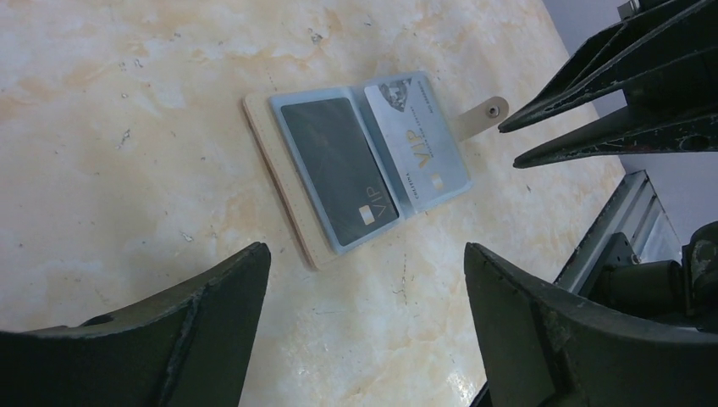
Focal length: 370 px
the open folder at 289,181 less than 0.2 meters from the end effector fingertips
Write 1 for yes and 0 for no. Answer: 1
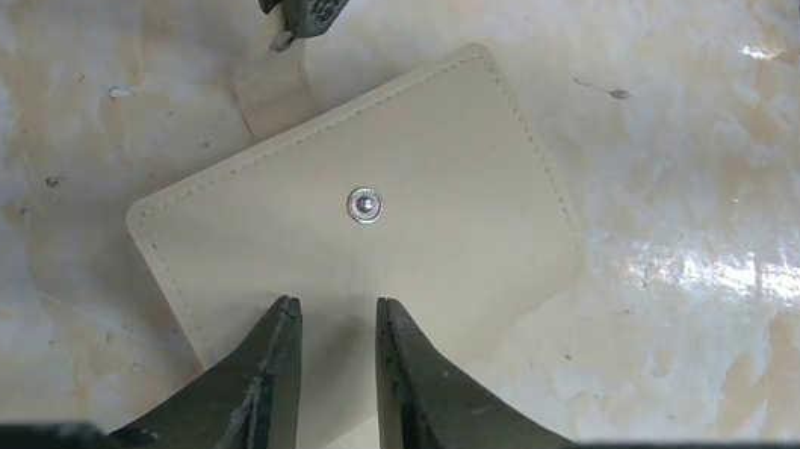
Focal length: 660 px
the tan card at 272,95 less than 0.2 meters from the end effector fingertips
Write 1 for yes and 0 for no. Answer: 1
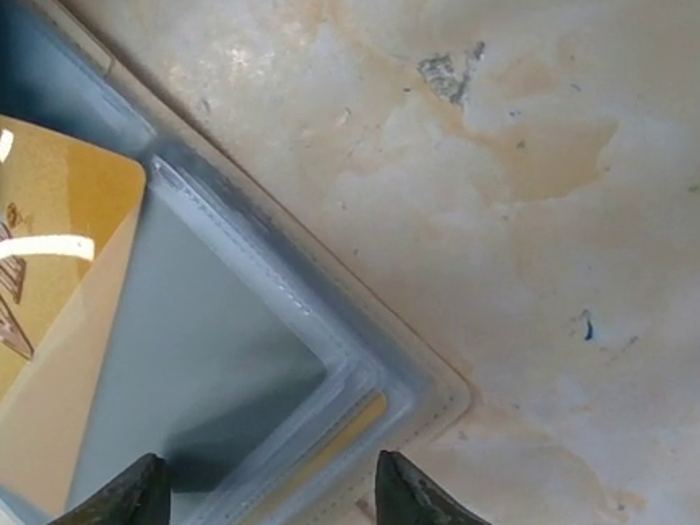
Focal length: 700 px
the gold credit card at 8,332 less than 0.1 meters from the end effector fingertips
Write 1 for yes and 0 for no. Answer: 1
